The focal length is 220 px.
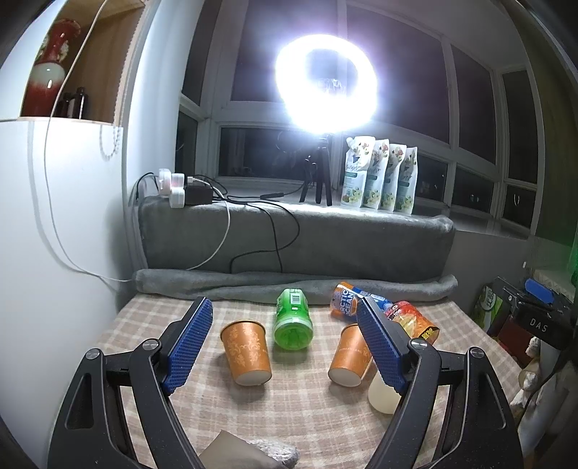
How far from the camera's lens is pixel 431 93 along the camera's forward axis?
3.406ft

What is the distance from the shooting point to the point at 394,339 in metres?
0.073

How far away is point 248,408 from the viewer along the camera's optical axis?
229 mm

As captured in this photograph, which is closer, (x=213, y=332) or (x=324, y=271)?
(x=213, y=332)

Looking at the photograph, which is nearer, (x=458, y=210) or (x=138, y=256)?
(x=138, y=256)

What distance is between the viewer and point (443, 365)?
0.058 metres

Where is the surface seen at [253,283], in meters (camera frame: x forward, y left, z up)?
(0.482, 0.070, -0.096)

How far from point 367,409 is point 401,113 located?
4.866ft

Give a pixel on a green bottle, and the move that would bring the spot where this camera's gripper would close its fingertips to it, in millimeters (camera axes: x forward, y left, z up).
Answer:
[293,319], offset (204, -13, -89)

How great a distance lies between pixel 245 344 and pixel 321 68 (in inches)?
25.43

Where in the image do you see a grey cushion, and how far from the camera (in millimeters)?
(343, 243), 495 millimeters

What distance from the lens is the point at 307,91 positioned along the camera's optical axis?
18.57 inches

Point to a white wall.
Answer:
[54, 253]

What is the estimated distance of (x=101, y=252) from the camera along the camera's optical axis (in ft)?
1.189

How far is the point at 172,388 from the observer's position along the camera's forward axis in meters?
0.061

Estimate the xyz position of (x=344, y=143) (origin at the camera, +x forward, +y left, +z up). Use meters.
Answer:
(1.137, -0.334, 0.547)

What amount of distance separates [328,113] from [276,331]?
0.508 meters

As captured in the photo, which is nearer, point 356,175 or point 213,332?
point 213,332

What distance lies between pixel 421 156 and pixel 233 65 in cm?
127.8

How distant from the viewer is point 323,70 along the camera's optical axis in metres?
0.462
